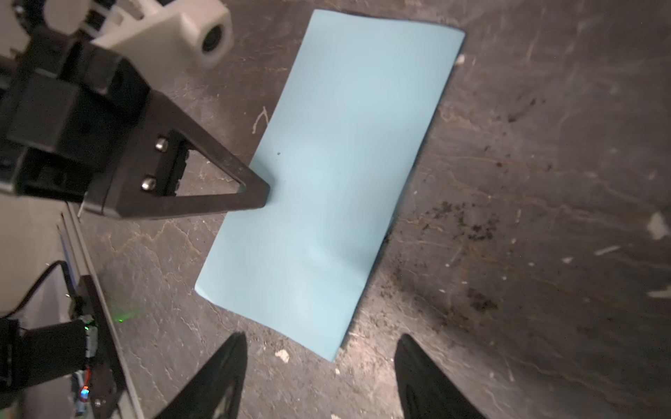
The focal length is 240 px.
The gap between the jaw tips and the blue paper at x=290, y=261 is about 7.8 centimeters.
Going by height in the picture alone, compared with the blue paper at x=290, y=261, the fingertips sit lower.
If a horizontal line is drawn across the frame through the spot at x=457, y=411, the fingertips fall above it.
